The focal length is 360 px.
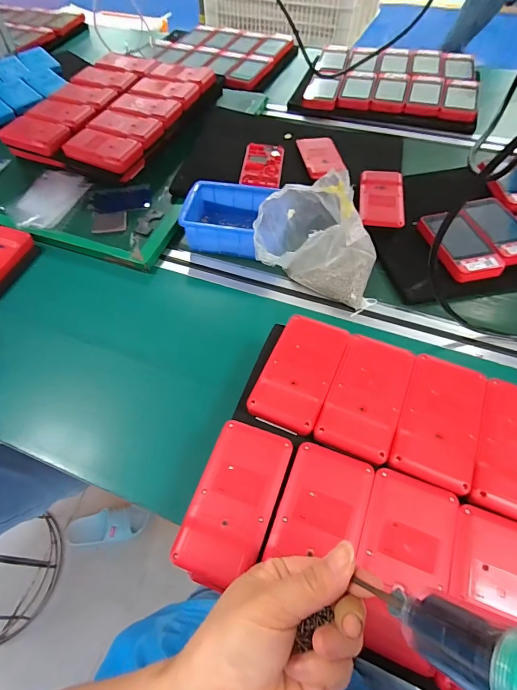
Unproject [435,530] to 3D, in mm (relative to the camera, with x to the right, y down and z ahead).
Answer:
(129, 138, 269)

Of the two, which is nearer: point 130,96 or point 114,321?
point 114,321

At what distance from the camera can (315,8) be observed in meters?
1.555

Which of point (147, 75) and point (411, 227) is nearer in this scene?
point (411, 227)

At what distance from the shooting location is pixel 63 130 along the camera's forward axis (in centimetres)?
60.4

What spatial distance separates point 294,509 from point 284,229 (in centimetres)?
35.3

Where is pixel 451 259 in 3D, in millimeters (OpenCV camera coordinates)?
(248, -108, 504)

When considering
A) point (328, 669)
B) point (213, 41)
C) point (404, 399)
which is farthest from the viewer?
point (213, 41)

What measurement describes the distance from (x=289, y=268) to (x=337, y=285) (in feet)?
0.234

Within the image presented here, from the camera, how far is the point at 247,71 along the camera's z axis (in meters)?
0.822

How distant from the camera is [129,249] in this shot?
523 mm

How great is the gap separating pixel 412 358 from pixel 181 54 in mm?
946

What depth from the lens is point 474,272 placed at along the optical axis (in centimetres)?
49.6

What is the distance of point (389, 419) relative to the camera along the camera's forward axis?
0.318m

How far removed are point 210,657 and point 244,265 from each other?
1.507 feet

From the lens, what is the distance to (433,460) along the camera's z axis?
0.297 m

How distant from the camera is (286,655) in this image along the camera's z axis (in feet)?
0.588

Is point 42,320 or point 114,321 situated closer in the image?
point 42,320

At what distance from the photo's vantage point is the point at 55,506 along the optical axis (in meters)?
1.000

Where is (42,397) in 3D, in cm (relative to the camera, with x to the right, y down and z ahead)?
(-30.5, 7.6, 48.6)

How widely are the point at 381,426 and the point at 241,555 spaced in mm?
154

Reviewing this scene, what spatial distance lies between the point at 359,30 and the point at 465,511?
205.7cm

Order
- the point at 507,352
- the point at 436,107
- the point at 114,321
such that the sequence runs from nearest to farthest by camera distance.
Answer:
the point at 507,352
the point at 114,321
the point at 436,107
